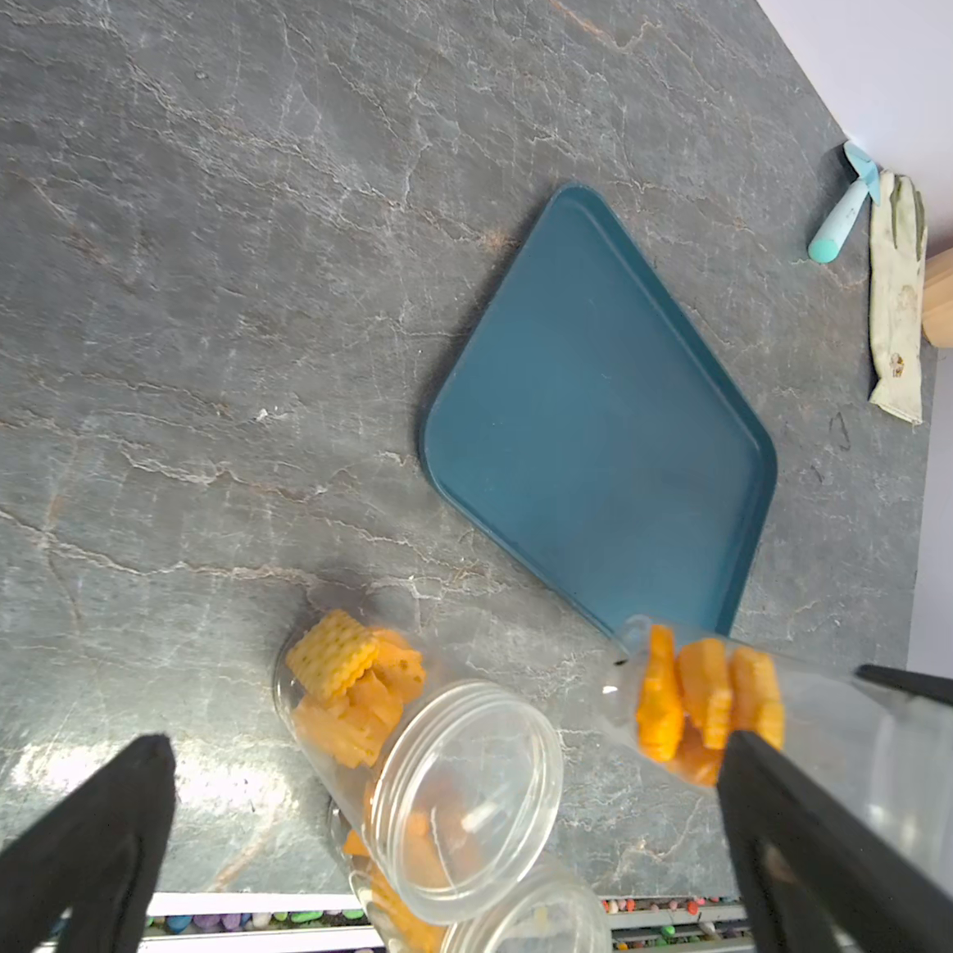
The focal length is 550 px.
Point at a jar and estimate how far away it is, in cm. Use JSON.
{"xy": [434, 756], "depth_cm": 15.8}
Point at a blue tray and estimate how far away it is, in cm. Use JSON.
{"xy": [598, 449], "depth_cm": 36.5}
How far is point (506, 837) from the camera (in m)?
0.17
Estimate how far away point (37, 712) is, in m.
0.21
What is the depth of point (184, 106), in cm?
24.1
